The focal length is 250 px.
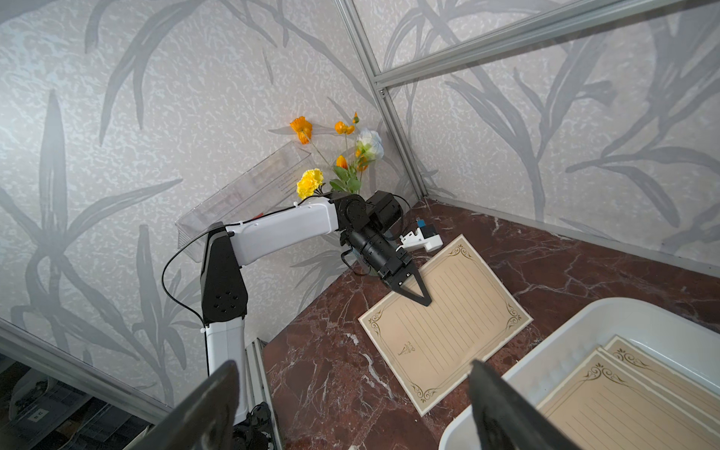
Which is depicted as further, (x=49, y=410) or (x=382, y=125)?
(x=49, y=410)

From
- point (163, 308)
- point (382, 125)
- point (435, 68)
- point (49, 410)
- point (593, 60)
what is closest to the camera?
point (593, 60)

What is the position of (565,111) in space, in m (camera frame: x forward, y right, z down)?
(0.454, 0.356, -0.183)

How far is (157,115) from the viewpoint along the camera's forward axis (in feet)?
1.783

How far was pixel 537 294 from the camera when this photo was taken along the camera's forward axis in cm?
49.6

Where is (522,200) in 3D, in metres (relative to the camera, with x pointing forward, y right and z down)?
(0.637, 0.396, -0.055)

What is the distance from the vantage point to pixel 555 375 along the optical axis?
387 millimetres

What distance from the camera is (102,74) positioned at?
0.487 metres

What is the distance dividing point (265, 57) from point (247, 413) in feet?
2.586

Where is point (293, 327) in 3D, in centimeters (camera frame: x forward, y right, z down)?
(75.0, -20.1, 28.6)

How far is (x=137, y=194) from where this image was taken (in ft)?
1.840

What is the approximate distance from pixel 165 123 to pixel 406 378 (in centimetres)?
70.1

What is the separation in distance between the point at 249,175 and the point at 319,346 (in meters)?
0.455

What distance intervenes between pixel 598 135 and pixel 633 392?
14.11 inches

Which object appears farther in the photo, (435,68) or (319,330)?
(319,330)

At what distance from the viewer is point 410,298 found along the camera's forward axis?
0.477 metres

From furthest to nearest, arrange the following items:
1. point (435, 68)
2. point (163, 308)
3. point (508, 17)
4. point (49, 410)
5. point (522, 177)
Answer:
1. point (49, 410)
2. point (163, 308)
3. point (522, 177)
4. point (435, 68)
5. point (508, 17)

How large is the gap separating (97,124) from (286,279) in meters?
0.547

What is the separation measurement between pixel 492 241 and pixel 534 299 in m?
0.169

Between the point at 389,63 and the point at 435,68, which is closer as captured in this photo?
the point at 435,68

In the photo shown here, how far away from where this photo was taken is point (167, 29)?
0.516 meters

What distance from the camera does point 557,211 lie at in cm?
58.2

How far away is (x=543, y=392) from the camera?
38.3cm
